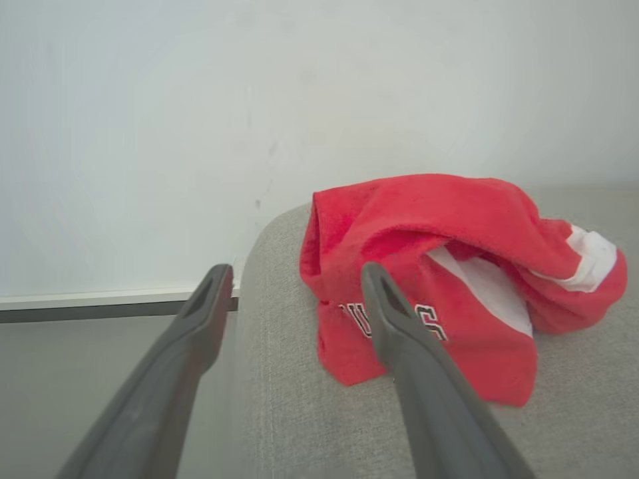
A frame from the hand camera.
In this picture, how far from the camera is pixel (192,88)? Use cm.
42
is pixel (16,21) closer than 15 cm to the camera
no
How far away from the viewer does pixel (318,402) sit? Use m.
0.19
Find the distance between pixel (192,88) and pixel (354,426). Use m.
0.44
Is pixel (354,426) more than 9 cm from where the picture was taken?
yes
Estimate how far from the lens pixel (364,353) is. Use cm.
18
